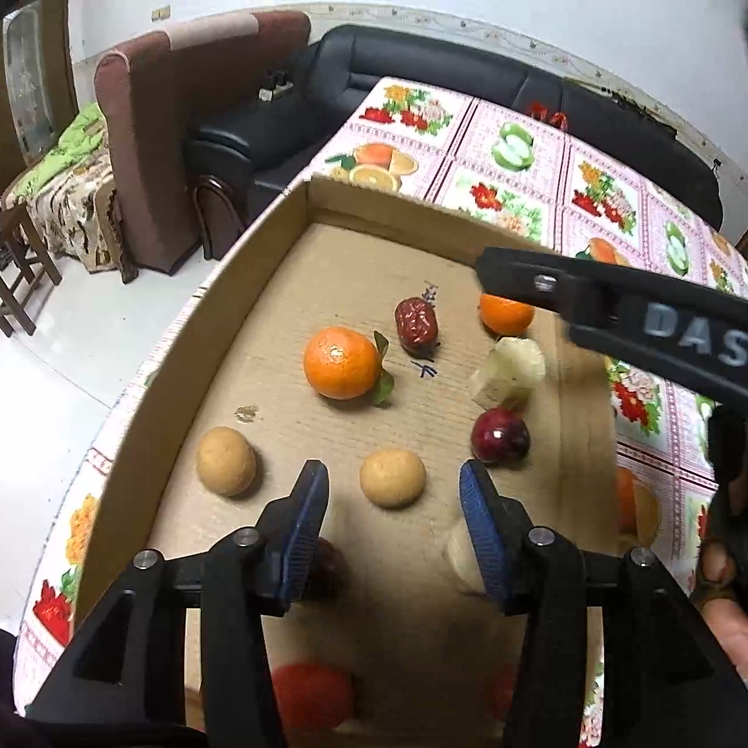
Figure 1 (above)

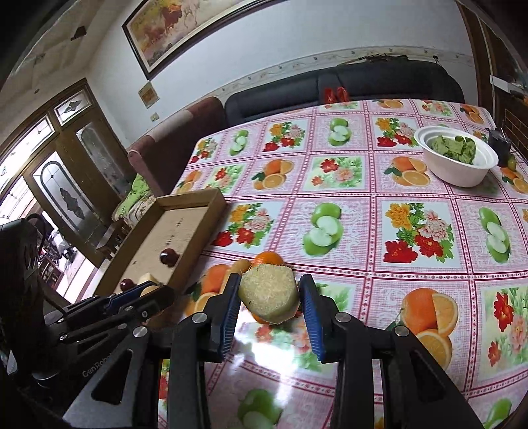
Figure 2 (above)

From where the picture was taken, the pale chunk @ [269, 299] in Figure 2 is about 10.4 centimetres away.
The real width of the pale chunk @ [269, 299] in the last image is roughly 3.1 centimetres.
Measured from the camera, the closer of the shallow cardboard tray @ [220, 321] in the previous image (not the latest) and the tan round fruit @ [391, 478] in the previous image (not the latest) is the tan round fruit.
